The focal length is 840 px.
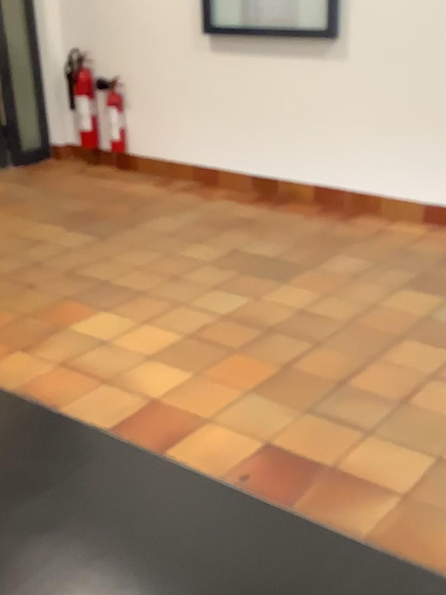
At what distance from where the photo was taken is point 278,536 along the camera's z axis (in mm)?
2313

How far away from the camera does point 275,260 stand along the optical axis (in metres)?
4.34

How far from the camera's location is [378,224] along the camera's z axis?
4.85 m

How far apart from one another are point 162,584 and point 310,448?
0.76 metres

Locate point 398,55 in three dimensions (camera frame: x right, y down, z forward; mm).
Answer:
(970, -1329, 4702)

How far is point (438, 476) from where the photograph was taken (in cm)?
255

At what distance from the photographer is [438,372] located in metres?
3.18

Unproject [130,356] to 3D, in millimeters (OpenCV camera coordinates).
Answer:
(-367, 235, 3351)

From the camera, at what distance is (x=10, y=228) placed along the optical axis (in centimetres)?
484

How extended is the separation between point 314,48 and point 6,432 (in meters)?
3.17

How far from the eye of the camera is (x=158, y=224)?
4900 mm

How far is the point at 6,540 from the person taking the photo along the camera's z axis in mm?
2317

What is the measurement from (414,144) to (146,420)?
8.81 feet

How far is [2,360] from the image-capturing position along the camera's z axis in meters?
3.34

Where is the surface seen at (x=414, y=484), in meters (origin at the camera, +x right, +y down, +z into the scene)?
(0.57, 0.56, 2.52)
